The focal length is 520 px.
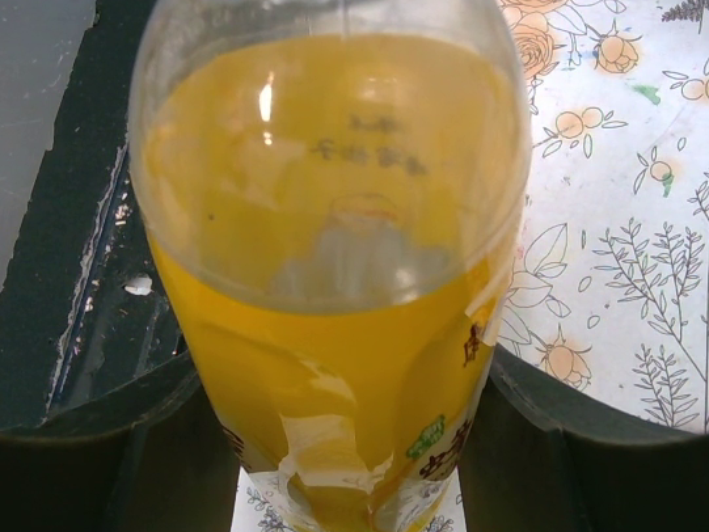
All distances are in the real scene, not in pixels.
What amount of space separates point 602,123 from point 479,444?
170 millimetres

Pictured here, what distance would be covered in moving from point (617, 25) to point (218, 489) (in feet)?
0.807

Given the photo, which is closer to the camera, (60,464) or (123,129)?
(60,464)

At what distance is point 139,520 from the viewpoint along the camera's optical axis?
6.9 centimetres

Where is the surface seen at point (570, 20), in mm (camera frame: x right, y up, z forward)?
(100, 114, 235)

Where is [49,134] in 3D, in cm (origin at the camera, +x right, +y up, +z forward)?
(-18.1, 7.8, 30.2)

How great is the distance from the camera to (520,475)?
8.1cm

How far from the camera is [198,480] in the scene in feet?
0.305

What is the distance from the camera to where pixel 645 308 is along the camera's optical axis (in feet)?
0.664

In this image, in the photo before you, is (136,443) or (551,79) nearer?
(136,443)

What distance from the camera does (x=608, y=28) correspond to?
0.752ft

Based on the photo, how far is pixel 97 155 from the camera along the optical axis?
11.37 inches

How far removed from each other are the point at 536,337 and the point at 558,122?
0.314 feet

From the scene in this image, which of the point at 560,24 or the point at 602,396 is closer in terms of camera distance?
the point at 602,396

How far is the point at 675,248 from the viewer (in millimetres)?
204

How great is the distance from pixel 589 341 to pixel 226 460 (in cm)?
15.3

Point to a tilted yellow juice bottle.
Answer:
[330,266]

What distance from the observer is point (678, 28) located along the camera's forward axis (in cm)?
22.1
